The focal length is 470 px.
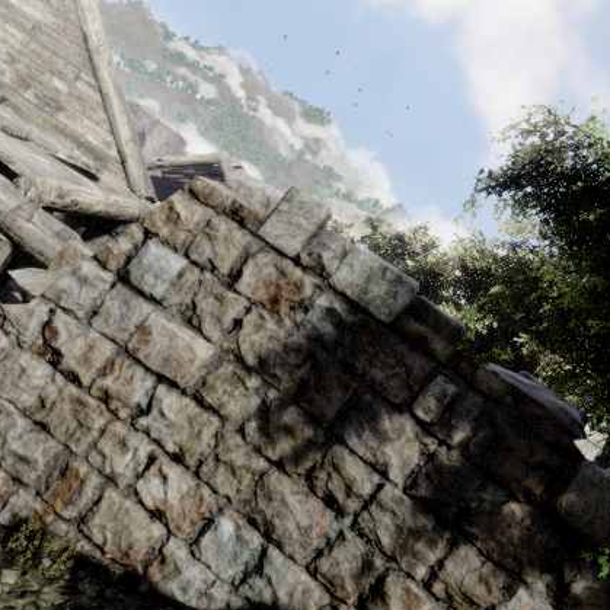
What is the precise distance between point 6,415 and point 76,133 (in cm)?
688

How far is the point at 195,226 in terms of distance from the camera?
3.47 m

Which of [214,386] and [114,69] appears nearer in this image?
[214,386]

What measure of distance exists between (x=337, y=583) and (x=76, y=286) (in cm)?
282

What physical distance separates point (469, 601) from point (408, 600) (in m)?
0.38

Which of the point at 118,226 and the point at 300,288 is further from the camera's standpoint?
the point at 118,226

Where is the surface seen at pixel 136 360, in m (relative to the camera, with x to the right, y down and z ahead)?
(-1.25, 0.41, 3.40)

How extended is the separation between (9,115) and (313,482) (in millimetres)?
9165

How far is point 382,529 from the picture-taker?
3.14 meters

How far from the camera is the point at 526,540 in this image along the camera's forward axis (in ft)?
9.96

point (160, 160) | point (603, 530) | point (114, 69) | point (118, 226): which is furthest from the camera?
point (160, 160)

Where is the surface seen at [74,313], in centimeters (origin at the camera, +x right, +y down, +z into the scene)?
(-175, 7, 348)

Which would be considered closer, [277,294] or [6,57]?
[277,294]

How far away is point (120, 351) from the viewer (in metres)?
3.42

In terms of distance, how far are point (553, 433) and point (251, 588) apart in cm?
226

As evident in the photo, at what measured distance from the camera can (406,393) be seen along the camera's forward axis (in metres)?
3.21

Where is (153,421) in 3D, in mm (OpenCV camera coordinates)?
(-1101, 846, 3344)

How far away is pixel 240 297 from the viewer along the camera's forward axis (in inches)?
133

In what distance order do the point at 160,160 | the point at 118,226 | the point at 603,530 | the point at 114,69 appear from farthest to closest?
the point at 160,160 > the point at 114,69 > the point at 118,226 > the point at 603,530

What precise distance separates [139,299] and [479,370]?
248 cm

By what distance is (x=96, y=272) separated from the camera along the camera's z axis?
11.5 ft

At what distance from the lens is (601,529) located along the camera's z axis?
2.89m

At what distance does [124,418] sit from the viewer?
3.37 meters
